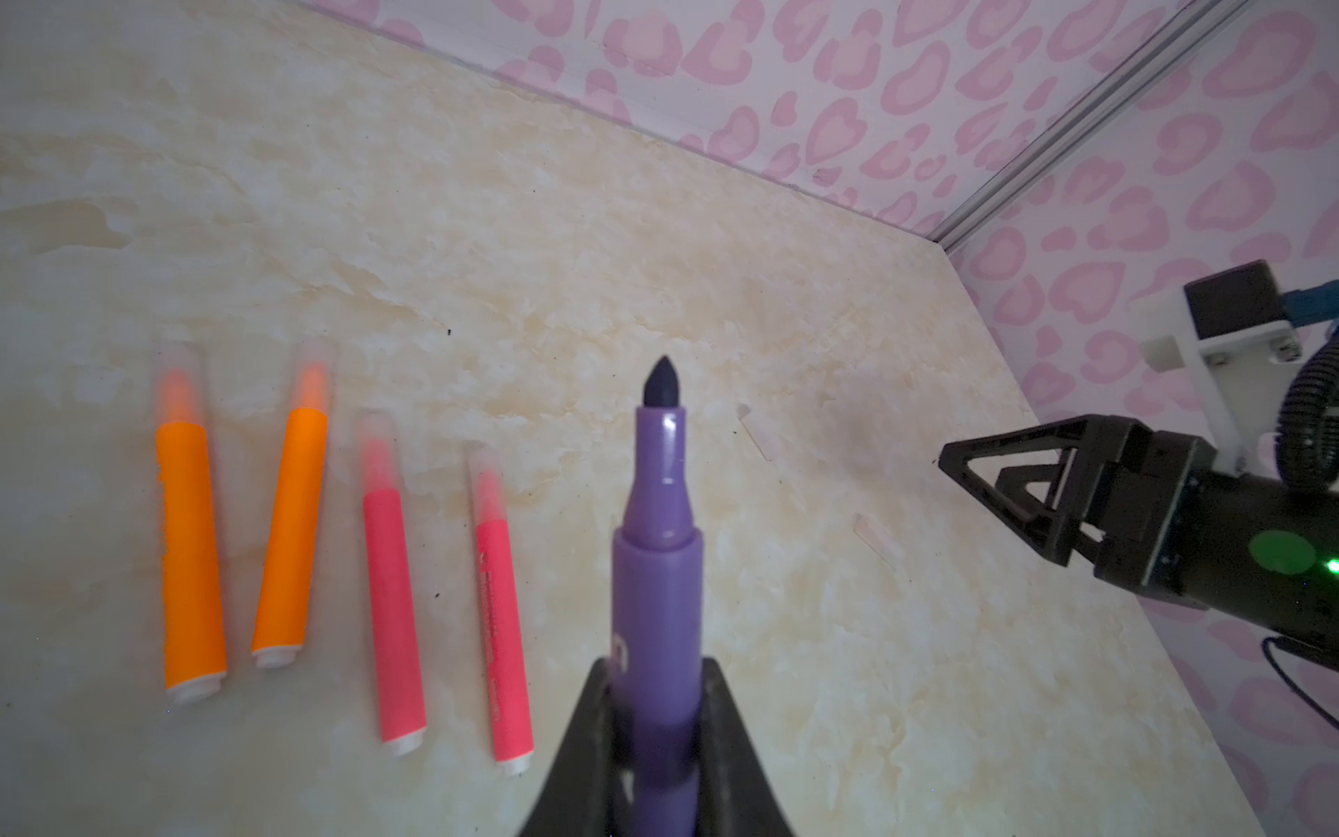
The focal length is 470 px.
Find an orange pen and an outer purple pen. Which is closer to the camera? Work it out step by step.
Orange pen: at (286, 588), depth ≈ 18.0 cm
Outer purple pen: at (657, 538), depth ≈ 6.9 cm
Comparison: 6.9 < 18.0
Answer: outer purple pen
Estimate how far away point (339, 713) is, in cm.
18.1
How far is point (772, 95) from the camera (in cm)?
50.2
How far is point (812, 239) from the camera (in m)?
0.526
